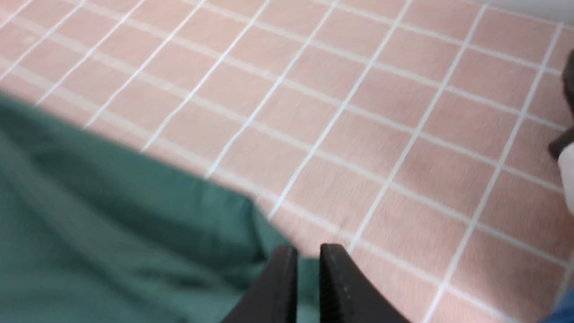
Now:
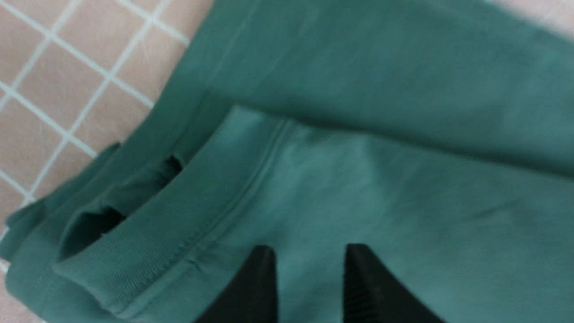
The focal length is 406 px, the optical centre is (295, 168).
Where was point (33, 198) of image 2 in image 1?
out of view
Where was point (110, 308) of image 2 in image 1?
out of view
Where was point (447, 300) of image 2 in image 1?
out of view
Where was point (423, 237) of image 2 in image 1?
out of view
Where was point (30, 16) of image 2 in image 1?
out of view
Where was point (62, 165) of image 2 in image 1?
out of view
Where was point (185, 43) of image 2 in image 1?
out of view
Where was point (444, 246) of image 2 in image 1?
out of view
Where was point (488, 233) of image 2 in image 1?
out of view
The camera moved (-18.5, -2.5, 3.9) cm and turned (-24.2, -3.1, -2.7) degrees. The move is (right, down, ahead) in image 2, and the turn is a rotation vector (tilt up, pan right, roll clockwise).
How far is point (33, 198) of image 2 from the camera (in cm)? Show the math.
In image 1: out of view, so can't triangulate
Estimated depth ≈ 21.2 cm
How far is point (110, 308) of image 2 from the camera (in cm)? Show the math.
In image 1: out of view, so can't triangulate
Estimated depth ≈ 17.3 cm
